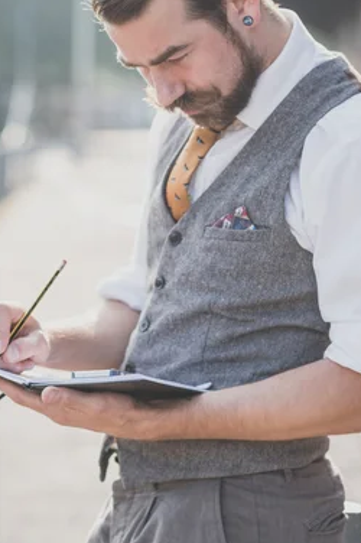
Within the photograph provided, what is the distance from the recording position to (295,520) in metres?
3.66

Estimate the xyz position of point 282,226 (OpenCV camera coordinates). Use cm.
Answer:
(16, -7, 351)

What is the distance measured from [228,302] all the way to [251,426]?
0.21 m

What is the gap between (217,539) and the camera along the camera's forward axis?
11.8 feet

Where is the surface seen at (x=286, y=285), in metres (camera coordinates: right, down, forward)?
(0.17, 0.02, 3.55)

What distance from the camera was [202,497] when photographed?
3645 millimetres

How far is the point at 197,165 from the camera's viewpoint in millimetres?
3835

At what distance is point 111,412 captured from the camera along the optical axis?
3.59 m

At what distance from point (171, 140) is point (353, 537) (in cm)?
81

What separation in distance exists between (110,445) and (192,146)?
0.57m

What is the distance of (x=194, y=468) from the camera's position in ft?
12.1

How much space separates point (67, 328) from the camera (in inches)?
168

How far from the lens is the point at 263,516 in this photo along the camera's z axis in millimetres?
3613

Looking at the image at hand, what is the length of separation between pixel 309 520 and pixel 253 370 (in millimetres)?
271

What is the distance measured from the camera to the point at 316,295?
3.59 meters

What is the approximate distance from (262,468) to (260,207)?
0.44 meters

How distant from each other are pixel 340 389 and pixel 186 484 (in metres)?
0.42

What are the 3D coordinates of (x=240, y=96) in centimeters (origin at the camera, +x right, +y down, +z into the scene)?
(10, -28, 363)
